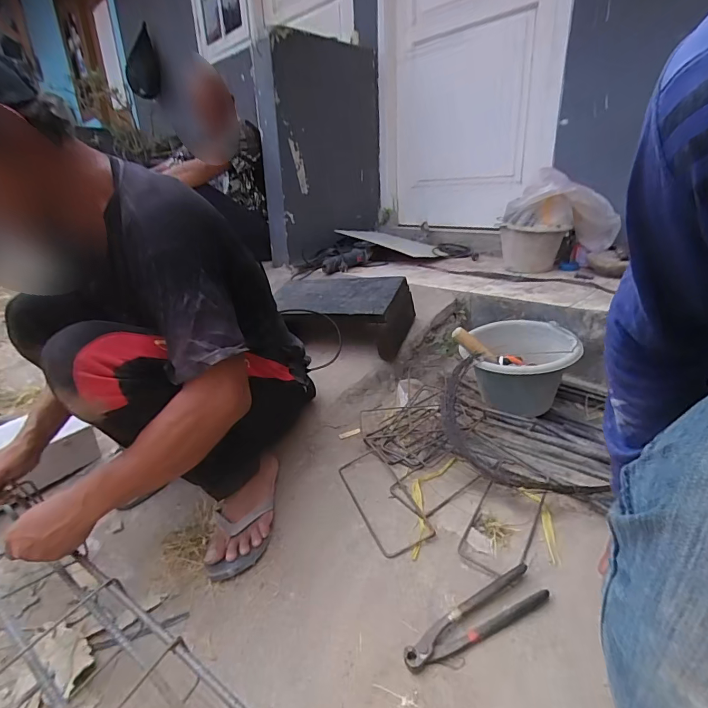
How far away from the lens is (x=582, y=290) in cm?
116.5

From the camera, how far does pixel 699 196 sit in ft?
0.581

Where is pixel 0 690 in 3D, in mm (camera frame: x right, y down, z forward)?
(-467, 446, 559)

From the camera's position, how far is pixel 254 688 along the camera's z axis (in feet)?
1.767

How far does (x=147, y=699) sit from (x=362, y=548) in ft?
1.127

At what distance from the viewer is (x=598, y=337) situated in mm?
1022

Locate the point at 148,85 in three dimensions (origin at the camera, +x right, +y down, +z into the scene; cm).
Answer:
(-103.1, -134.8, 212.1)

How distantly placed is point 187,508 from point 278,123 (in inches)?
52.02

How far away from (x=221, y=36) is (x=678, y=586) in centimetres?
271.6

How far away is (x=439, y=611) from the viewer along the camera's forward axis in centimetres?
60.4

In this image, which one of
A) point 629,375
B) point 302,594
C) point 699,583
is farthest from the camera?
point 302,594

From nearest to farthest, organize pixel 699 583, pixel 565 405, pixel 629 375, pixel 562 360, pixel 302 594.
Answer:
1. pixel 699 583
2. pixel 629 375
3. pixel 302 594
4. pixel 562 360
5. pixel 565 405

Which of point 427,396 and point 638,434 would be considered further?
point 427,396

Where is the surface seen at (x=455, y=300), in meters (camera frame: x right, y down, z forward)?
(0.299, -0.159, 1.253)

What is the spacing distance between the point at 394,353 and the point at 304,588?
0.637 m

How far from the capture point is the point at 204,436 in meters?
0.607

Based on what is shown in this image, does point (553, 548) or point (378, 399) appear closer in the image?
point (553, 548)

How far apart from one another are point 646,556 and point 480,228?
175.6 cm

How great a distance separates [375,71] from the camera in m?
1.955

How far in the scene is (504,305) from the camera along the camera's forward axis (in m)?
1.184

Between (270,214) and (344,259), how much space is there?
1.206 ft

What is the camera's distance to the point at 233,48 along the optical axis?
2.001 meters

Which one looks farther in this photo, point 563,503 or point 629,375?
point 563,503
